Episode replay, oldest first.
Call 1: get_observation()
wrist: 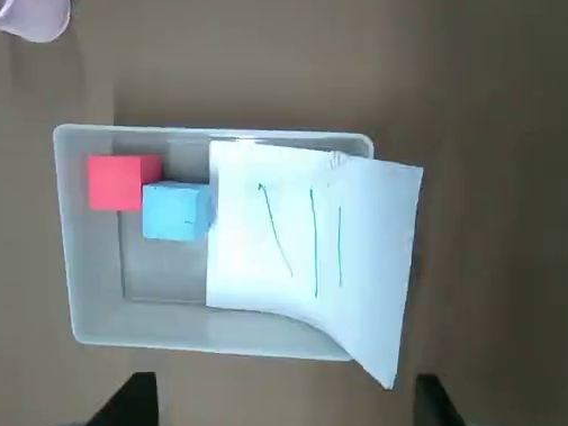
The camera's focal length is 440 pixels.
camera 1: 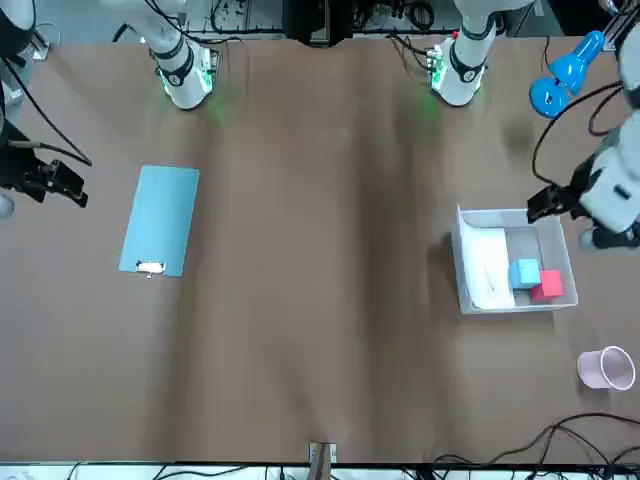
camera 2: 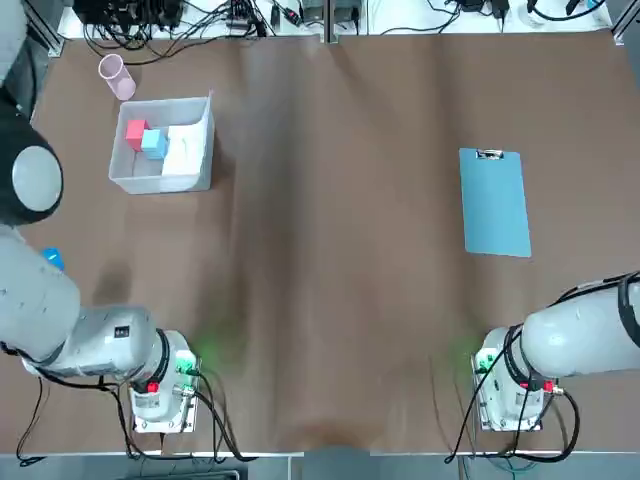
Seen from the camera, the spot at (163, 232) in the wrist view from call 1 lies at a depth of 50.3cm.
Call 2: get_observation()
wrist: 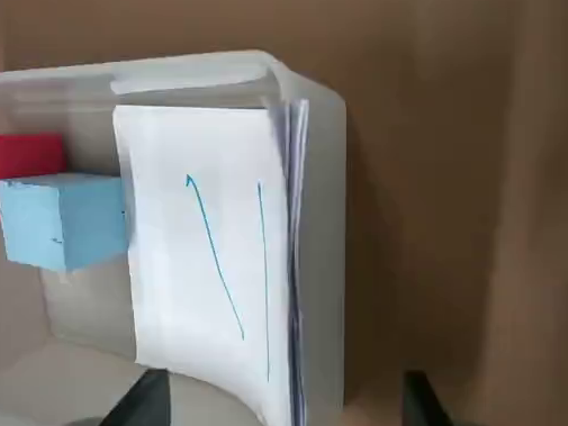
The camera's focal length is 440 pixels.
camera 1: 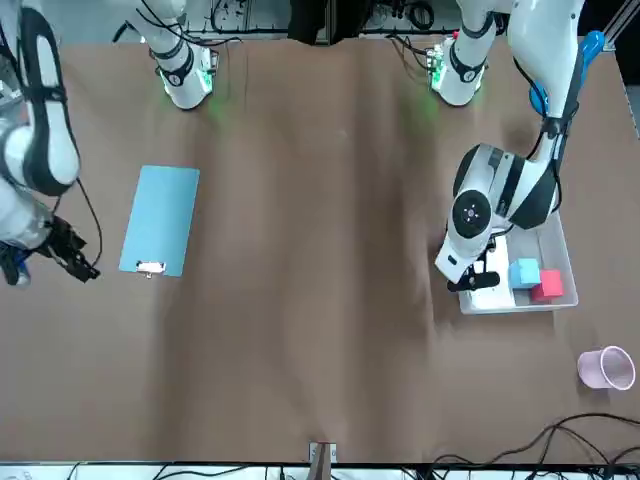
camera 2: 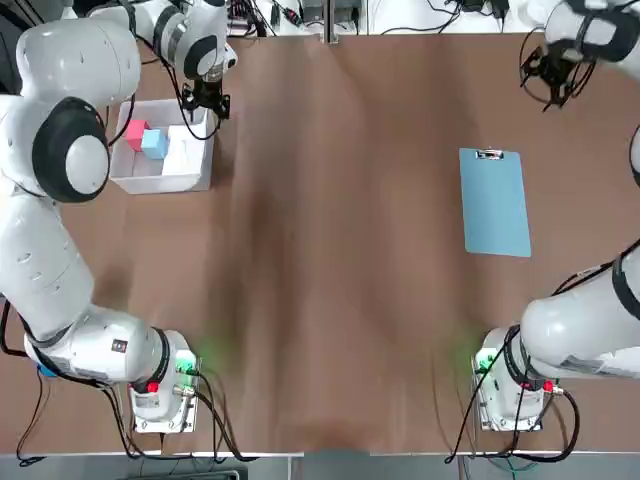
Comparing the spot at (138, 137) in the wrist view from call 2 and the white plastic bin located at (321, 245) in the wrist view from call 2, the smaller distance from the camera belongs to the white plastic bin located at (321, 245) in the wrist view from call 2.
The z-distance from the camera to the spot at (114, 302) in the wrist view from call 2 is 38.1cm.
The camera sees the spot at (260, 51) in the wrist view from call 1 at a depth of 51.6cm.
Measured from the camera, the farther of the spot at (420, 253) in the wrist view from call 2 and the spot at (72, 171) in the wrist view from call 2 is the spot at (72, 171) in the wrist view from call 2.
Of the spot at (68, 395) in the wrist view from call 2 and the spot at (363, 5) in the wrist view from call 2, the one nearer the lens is the spot at (363, 5) in the wrist view from call 2.
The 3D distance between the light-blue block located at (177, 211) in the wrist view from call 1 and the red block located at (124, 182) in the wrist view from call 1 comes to 6.5cm.
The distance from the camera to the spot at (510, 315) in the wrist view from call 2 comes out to 24.1cm.
